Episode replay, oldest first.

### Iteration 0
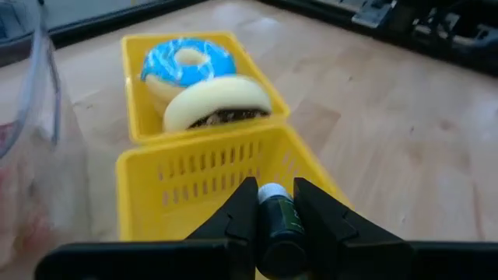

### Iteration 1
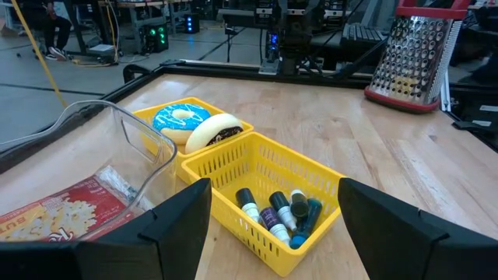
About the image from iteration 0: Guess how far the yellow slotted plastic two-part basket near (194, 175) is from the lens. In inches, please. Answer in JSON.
{"result_in": 6.8}

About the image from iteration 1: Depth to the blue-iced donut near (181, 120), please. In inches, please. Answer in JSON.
{"result_in": 13.3}

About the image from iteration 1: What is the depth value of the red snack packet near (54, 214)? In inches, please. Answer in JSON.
{"result_in": 8.4}

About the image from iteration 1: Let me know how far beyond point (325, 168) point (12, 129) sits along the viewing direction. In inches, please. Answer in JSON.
{"result_in": 74.3}

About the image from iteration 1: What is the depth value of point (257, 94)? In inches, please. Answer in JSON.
{"result_in": 24.3}

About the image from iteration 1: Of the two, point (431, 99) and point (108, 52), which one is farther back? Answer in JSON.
{"result": "point (108, 52)"}

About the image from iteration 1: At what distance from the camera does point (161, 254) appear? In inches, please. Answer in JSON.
{"result_in": 2.4}

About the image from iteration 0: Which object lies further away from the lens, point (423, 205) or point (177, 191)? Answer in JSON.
{"result": "point (423, 205)"}

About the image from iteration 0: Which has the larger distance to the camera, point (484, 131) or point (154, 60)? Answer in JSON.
{"result": "point (484, 131)"}

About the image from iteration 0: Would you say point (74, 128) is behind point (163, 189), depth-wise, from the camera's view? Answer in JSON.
{"result": true}

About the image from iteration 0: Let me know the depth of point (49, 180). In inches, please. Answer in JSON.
{"result_in": 6.2}

